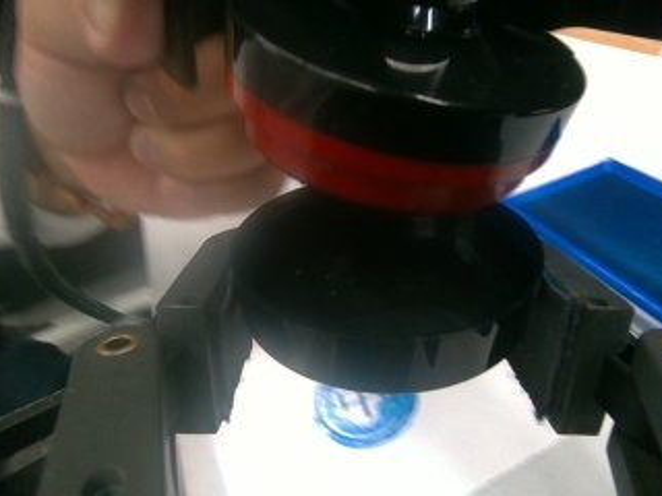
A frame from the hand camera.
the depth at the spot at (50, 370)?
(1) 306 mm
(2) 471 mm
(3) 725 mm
(1)
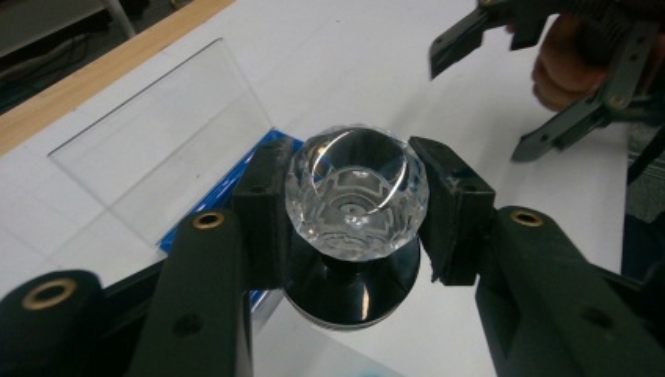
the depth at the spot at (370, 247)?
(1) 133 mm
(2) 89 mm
(2)
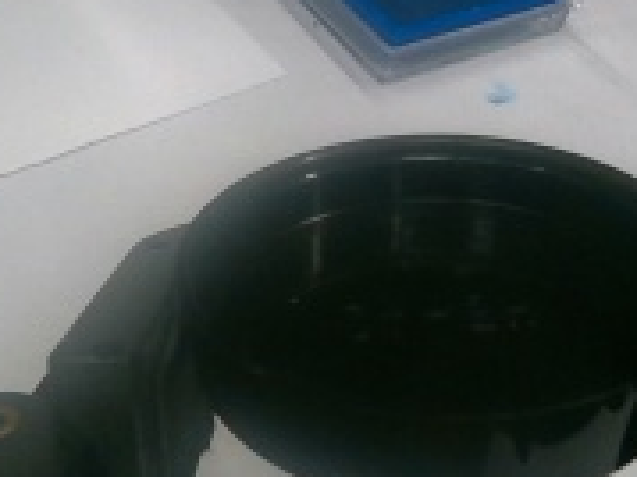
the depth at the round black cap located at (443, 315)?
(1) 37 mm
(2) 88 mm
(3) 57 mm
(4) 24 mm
(2)
